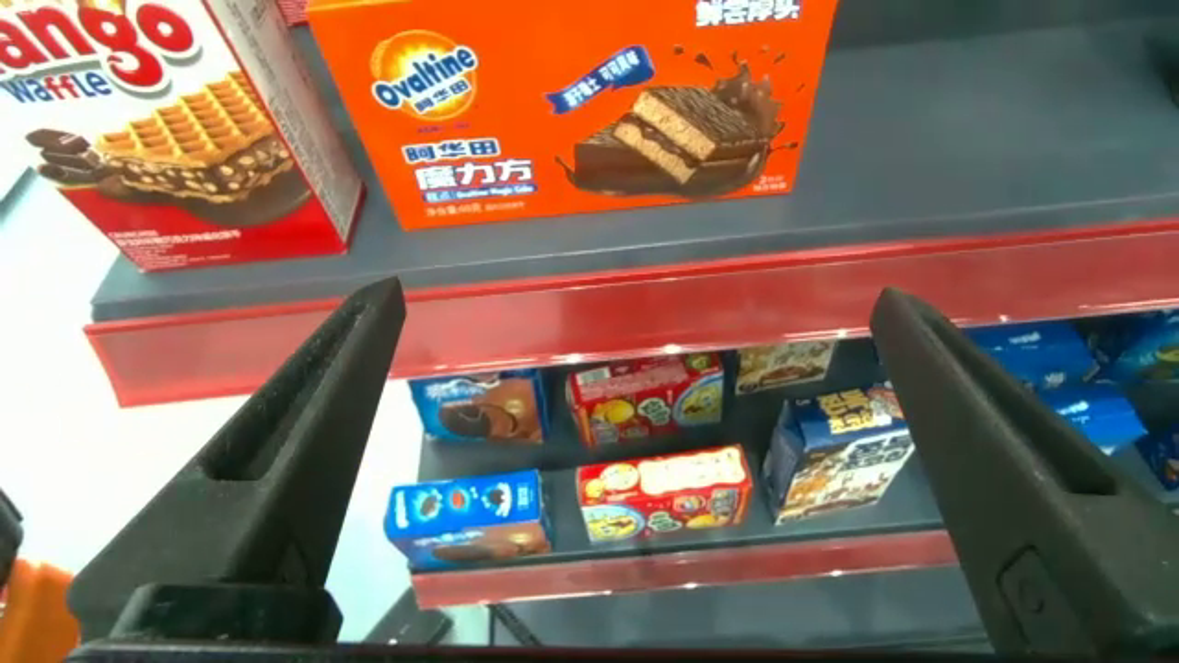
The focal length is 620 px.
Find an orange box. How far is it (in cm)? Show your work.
Position in the image: (542, 109)
Edge pixels: (350, 115), (809, 115)
Span in pixels = 809 - 350 = 459 px
Physical span ≈ 17.3 cm
Depth = focal length * physical span / span in pixels = 620 * 17.3 / 459 = 23.4 cm
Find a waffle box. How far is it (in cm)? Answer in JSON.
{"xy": [166, 116], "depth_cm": 20.6}
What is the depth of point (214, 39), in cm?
18.9
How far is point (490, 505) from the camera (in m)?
0.536
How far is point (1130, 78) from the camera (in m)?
0.319
